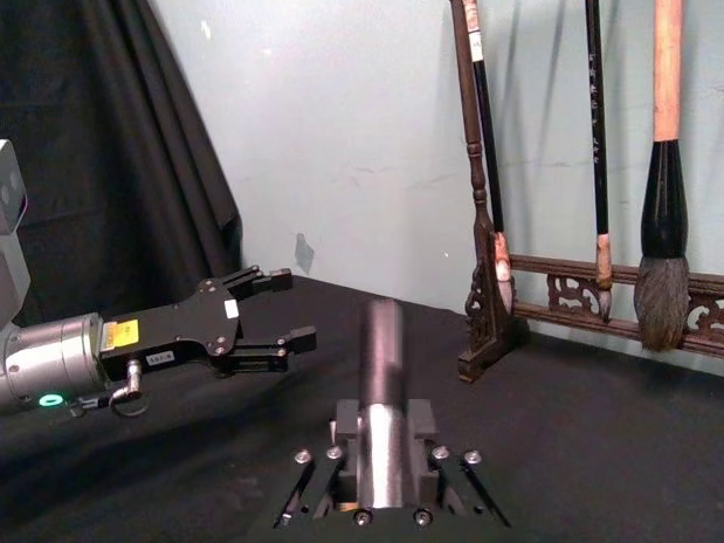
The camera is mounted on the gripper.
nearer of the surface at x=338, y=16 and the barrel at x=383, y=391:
barrel at x=383, y=391
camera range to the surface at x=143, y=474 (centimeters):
38.9
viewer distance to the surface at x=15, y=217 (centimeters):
25.8
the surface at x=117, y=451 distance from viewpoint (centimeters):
42.9
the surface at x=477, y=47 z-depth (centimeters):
33.6
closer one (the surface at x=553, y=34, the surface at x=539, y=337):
surface at x=553, y=34
